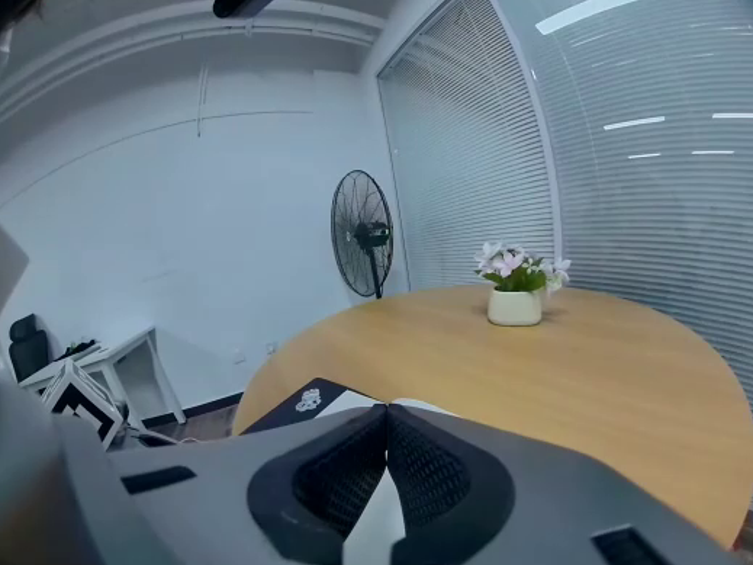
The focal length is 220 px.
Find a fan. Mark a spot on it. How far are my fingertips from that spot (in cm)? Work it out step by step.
Where the fingertips would meet: pixel (374, 395), depth ≈ 10.7 cm
Fan: pixel (361, 225), depth ≈ 135.3 cm
Ahead = object depth - fingertip depth = 135.3 - 10.7 = 124.6 cm
Right of the fingertips ≈ -15.9 cm
Down from the fingertips ≈ -48.1 cm
Total distance = √(ahead² + right² + down²) = √(124.6² + (-15.9)² + (-48.1)²) = 134.5 cm
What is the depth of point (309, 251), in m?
1.58
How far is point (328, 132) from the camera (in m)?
1.52
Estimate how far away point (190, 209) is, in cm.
116.3
